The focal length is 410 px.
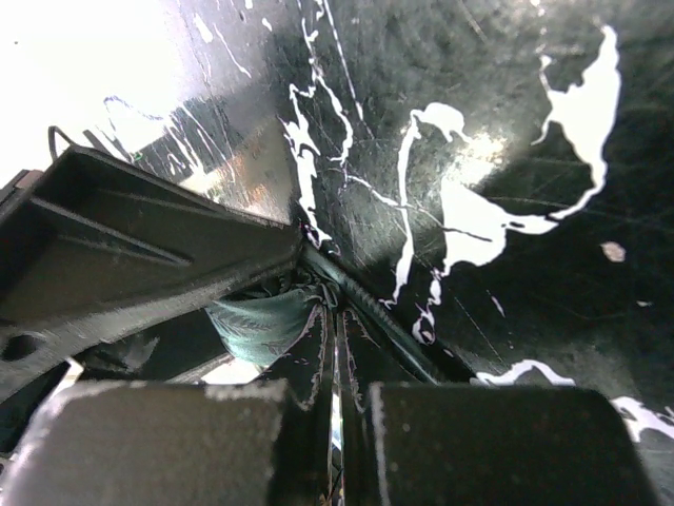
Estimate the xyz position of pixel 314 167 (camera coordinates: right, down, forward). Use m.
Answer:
(-0.007, -0.022, 0.101)

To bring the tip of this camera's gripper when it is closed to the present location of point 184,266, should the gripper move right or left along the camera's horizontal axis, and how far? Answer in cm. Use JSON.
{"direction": "left", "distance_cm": 4.6}

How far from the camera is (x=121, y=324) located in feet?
0.379

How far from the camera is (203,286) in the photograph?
0.121 meters

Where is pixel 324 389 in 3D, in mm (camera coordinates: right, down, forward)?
(-3, 24, 76)

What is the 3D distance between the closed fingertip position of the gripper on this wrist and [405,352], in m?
0.032

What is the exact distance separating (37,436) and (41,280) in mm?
108

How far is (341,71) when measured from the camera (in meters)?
0.070

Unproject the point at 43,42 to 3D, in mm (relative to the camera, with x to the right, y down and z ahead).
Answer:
(-242, -174, 332)

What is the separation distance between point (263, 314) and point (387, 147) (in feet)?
0.277

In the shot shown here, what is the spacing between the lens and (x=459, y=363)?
11.0 centimetres

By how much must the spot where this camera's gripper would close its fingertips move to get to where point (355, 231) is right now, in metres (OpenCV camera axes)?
(0.005, -0.026, -0.042)

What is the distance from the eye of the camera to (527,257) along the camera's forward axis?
6.4 centimetres

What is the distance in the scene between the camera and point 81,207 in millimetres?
135

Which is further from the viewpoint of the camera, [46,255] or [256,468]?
[46,255]

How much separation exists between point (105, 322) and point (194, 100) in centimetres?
7.7

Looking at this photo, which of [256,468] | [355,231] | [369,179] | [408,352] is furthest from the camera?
[408,352]

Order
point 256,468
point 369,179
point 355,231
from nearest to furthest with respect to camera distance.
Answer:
point 256,468 → point 369,179 → point 355,231

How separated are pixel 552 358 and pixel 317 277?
3.19 inches

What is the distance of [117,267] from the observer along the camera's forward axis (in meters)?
0.123

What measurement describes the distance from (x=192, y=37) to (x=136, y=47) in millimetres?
61

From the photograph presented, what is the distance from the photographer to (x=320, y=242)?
0.133 meters

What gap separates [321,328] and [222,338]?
0.194ft

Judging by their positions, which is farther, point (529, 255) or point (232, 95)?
point (232, 95)

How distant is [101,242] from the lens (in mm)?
127

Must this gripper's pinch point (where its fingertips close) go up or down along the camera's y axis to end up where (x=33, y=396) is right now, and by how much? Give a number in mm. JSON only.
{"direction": "down", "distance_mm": 29}

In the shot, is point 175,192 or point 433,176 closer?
point 433,176
